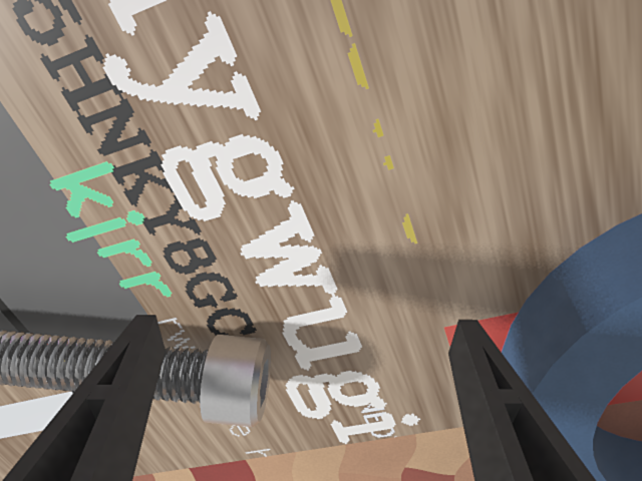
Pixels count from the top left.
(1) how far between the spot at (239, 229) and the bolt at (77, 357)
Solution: Looks like 6.0 cm.
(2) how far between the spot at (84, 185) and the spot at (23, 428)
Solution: Looks like 11.6 cm.
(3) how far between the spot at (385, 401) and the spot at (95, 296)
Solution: Looks like 9.6 cm.
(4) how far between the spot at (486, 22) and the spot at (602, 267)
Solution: Looks like 6.2 cm.
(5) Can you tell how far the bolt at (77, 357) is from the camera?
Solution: Looks like 14.2 cm.
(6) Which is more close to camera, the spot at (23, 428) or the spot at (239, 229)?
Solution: The closer one is the spot at (239, 229).
